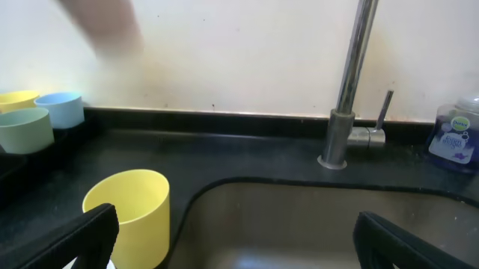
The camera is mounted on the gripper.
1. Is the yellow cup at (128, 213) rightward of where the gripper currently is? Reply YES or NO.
NO
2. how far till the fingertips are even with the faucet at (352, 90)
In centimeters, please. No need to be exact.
Roughly 28 centimeters
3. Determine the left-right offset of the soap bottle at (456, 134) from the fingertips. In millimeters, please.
Right by 340 millimeters
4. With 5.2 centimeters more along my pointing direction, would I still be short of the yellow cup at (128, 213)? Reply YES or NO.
YES
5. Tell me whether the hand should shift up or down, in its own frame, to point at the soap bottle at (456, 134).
Down
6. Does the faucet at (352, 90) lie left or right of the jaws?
Right
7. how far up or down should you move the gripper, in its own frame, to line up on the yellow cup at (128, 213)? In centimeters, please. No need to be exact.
Down by 12 centimeters
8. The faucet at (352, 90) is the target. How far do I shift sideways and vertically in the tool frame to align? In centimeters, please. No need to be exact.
Right by 16 centimeters / down by 4 centimeters
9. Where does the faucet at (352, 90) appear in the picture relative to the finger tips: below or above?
Above
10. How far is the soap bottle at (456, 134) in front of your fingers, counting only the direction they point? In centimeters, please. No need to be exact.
Roughly 27 centimeters
